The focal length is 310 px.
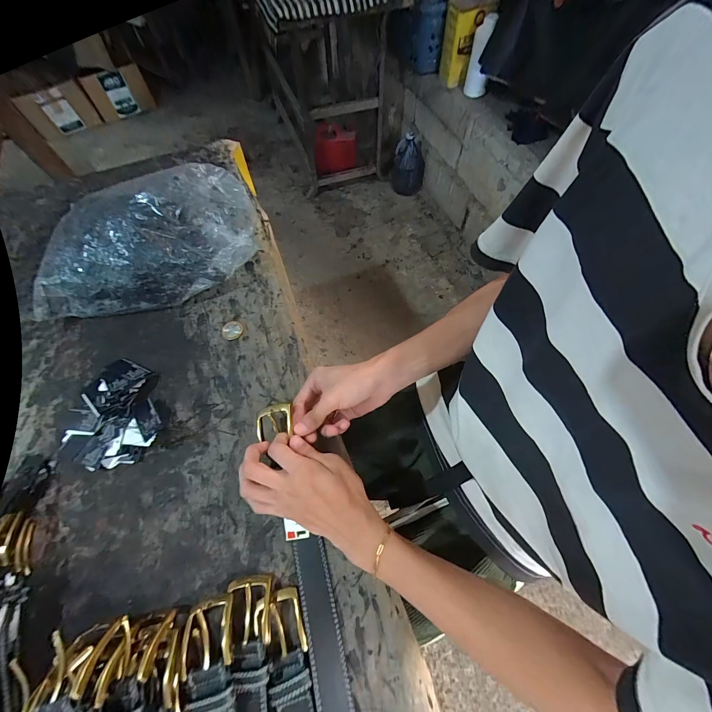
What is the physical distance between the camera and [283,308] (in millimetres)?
462

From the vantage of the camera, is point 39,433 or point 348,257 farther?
point 348,257

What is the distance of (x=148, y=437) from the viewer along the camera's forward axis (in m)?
0.36

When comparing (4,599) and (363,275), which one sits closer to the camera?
(4,599)

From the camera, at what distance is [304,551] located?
33.2 centimetres

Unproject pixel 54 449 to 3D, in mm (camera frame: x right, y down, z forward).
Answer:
(-372, 116, 378)

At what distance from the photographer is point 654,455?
0.19m

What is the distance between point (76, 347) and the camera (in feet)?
1.42

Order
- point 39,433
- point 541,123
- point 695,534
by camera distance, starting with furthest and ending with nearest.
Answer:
point 541,123, point 39,433, point 695,534

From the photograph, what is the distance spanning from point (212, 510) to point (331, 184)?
1.69 meters

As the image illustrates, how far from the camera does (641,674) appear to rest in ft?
0.69

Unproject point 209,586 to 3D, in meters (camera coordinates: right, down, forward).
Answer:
(-0.152, 0.240, 0.319)

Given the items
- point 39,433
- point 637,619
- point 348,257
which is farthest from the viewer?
point 348,257

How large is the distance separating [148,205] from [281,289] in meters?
0.19

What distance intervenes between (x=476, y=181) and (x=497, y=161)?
0.20 metres

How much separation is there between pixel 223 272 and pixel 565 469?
1.569ft

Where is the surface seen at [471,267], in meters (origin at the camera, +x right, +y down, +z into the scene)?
(0.565, -0.434, 1.497)

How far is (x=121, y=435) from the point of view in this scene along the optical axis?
369 millimetres

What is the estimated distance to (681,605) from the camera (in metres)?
0.19

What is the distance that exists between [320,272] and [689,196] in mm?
1357

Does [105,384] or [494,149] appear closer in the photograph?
[105,384]

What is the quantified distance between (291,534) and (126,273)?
384 millimetres

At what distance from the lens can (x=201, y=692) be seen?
0.26 meters
